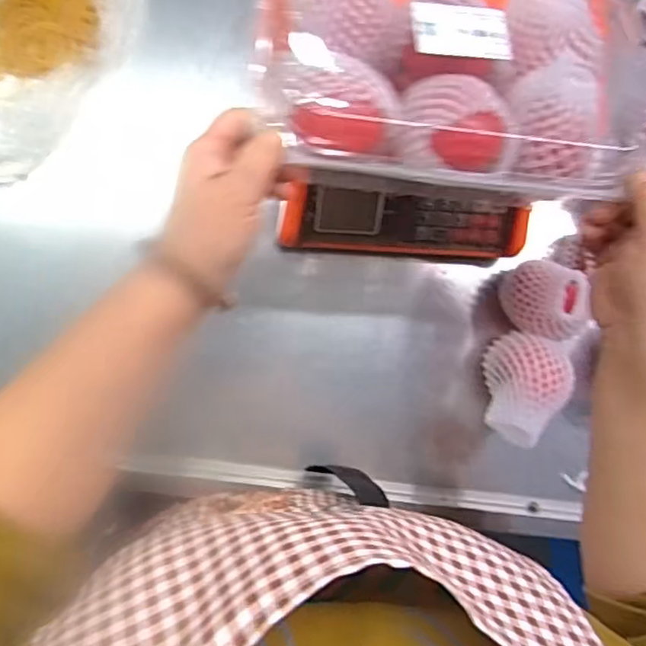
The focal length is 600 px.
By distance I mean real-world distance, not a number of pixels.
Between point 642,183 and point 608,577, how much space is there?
0.261m

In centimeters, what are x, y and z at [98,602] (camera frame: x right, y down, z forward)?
(-9.2, 11.2, 25.4)

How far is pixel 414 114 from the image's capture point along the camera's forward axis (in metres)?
0.363

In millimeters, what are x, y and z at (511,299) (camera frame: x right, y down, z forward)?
(175, -25, 563)

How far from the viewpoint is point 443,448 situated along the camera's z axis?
0.696 meters

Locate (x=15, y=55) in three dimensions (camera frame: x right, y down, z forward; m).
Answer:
(-0.288, -0.251, 0.522)

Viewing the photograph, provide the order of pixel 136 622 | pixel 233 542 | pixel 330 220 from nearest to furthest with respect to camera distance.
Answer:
pixel 136 622, pixel 233 542, pixel 330 220

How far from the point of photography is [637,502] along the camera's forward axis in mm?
409

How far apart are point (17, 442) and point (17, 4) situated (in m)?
0.427

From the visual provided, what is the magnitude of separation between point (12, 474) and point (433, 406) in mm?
478

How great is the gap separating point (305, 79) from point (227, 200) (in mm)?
93

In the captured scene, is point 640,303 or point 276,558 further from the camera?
point 640,303

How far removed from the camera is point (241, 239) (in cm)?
34.2

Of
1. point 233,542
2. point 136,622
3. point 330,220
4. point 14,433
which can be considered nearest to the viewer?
point 136,622

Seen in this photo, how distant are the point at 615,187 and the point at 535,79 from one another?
3.59 inches

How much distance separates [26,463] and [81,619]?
11.3 centimetres

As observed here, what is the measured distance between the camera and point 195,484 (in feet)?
2.060

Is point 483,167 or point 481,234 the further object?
point 481,234

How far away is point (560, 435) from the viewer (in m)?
0.629

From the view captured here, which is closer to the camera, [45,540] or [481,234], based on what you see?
[45,540]

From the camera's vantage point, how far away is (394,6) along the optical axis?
0.397m

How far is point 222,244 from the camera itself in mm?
337

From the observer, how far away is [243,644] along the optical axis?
21.3cm
